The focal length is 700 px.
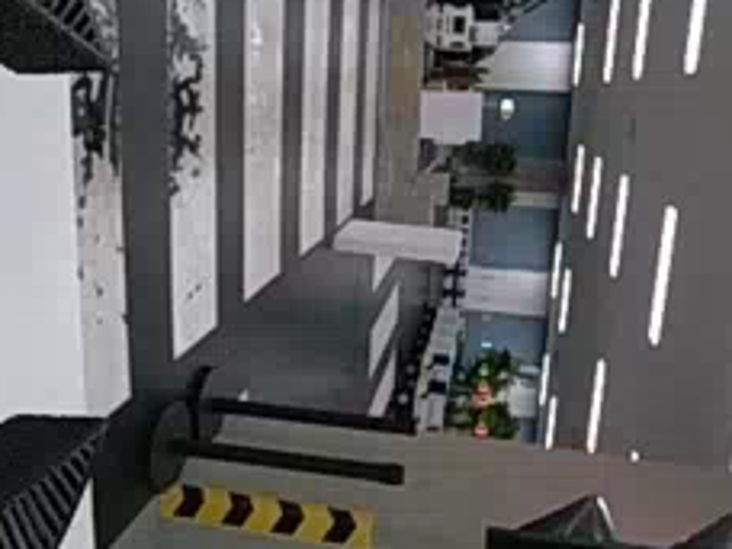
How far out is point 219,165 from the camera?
284.6 centimetres

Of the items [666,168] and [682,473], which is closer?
[682,473]

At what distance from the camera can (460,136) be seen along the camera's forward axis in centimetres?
879.1

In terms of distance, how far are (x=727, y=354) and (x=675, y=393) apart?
1.121 m

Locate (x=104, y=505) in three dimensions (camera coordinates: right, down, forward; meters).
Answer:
(-0.822, 0.725, 2.196)

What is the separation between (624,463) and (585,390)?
6857 mm

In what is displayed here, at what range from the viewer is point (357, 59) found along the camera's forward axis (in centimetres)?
523.4

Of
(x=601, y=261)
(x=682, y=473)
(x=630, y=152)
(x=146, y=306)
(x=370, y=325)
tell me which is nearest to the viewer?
(x=146, y=306)

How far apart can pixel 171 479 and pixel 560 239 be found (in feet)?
37.212

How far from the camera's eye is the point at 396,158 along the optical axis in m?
7.122

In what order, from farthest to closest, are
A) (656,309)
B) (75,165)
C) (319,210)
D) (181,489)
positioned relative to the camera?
(656,309) → (319,210) → (181,489) → (75,165)

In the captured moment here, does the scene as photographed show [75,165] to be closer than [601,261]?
Yes

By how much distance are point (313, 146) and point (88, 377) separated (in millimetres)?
2495

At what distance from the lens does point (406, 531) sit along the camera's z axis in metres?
2.465

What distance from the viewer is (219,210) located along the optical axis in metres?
2.895

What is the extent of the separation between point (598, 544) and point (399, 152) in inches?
230.69

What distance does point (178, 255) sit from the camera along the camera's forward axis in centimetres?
254.9

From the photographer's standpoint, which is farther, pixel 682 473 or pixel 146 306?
pixel 682 473

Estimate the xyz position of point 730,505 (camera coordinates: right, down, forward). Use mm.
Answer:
(1377, 874, 2682)

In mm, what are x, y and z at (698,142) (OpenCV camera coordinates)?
(2638, -1052, 5517)

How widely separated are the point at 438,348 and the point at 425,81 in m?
4.203

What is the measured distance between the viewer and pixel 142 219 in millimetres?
2255

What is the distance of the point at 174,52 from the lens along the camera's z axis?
92.47 inches
